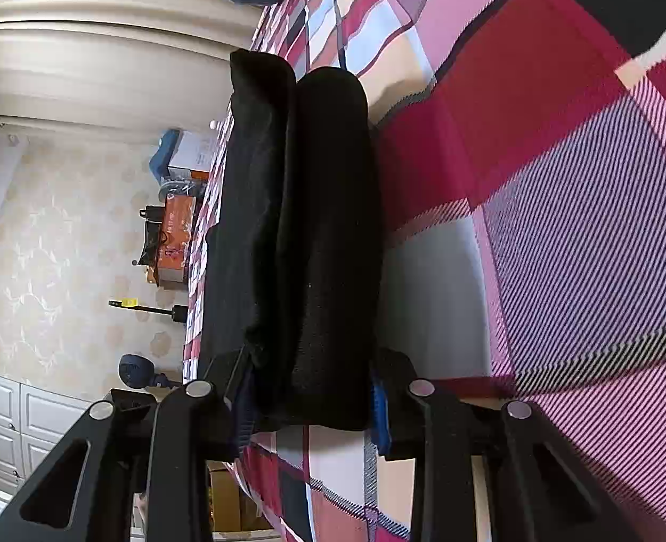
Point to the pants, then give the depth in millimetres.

(311, 230), 103 mm

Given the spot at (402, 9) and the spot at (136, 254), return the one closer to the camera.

spot at (402, 9)

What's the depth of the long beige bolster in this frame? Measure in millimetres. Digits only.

not found

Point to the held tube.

not in view

